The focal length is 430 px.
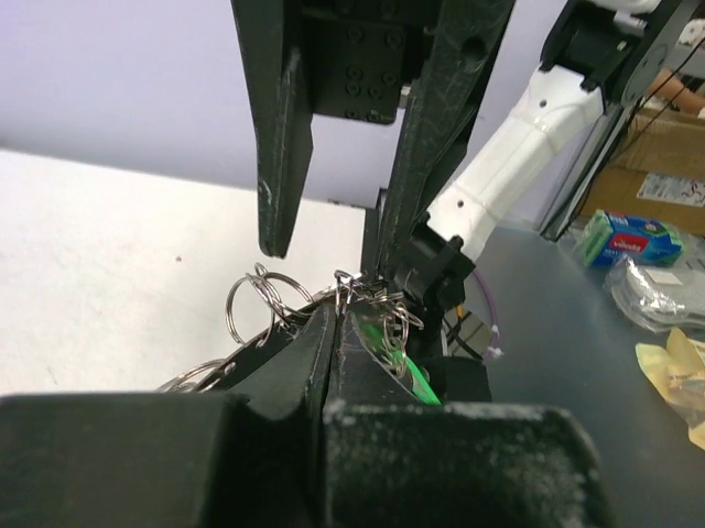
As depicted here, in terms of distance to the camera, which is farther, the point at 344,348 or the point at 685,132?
the point at 685,132

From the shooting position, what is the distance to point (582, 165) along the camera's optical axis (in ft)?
2.171

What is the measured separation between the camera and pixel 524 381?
0.506 metres

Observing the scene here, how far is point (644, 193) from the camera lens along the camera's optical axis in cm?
75.2

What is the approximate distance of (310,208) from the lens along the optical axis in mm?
704

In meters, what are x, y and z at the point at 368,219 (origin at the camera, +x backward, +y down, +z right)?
(-0.705, -0.080, 0.030)

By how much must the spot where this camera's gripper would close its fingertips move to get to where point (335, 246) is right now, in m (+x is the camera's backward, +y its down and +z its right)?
(-0.491, -0.049, -0.017)

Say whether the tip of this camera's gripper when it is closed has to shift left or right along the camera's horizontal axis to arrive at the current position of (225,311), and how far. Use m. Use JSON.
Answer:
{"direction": "left", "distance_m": 0.144}

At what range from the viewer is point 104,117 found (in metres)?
0.701

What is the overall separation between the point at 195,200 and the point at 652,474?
0.678m

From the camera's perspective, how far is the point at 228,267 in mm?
574

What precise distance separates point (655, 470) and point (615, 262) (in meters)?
0.331

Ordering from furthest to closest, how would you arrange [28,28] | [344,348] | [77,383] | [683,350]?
[28,28] > [683,350] > [77,383] > [344,348]

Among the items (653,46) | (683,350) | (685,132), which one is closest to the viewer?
(653,46)

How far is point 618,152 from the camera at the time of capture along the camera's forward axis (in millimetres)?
701

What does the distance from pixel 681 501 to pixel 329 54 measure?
52.7cm

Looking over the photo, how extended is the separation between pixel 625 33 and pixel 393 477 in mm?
452

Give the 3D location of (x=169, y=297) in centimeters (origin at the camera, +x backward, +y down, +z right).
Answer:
(-52.2, 3.5, -21.9)

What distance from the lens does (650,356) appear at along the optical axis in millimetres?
554

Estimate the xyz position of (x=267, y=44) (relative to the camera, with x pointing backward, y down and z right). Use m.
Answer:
(-0.133, -0.070, -0.026)

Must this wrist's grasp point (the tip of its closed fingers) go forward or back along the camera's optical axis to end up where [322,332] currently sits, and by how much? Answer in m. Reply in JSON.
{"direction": "back", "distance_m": 0.033}

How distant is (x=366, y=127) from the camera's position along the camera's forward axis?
2.276ft

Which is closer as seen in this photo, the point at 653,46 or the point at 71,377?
the point at 653,46

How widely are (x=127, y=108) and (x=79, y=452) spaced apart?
0.789 metres

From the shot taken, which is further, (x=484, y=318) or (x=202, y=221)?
(x=202, y=221)

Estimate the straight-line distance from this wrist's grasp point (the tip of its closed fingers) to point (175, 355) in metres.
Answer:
0.371

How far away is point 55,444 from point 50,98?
33.45 inches
